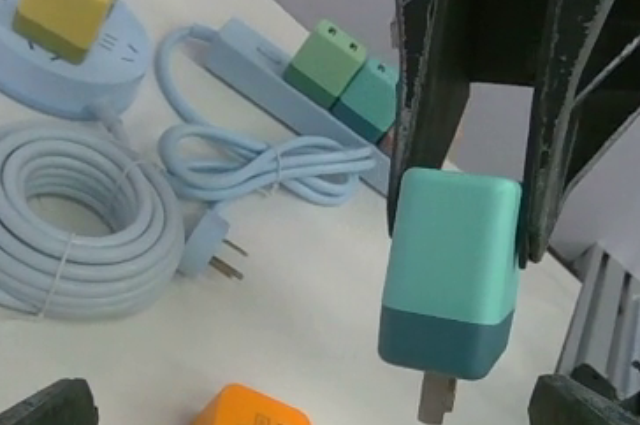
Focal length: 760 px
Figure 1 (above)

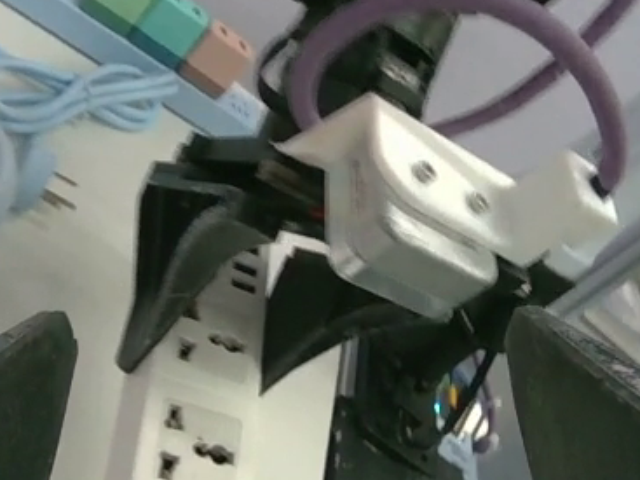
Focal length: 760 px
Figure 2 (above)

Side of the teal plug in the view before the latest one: right.
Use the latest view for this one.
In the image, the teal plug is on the left.
